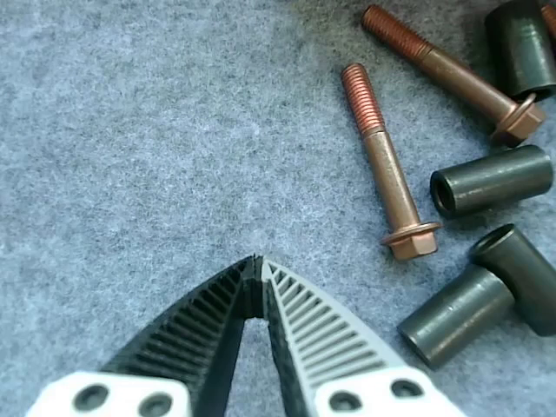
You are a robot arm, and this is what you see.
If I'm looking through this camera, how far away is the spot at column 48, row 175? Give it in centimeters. roughly 13.9 cm
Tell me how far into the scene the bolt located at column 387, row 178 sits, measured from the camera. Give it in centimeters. roughly 12.8 cm
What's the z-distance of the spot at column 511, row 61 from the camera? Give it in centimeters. roughly 13.0 cm
